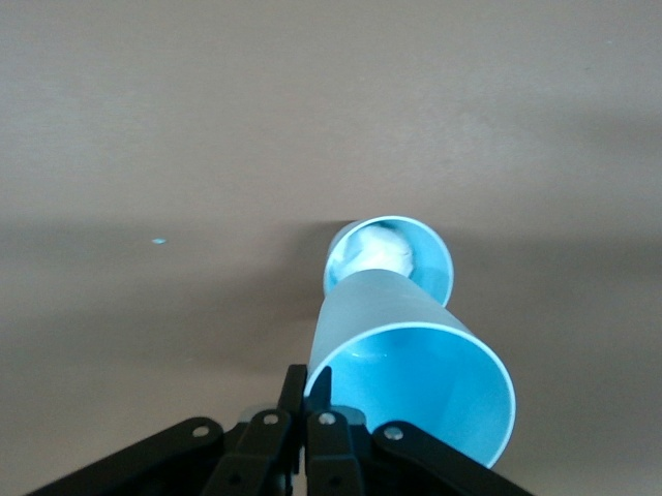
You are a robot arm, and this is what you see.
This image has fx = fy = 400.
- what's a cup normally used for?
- Holding drinks.
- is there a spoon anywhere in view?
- No, there's no spoon in view.
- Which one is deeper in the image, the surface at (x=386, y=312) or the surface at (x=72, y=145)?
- the surface at (x=72, y=145)
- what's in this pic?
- A black gripper is at the bottom edge by a light blue cup, with another blue cup holding something white just behind it, on a plain greyish surface.
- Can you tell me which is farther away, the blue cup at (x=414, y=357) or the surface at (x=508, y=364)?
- the surface at (x=508, y=364)
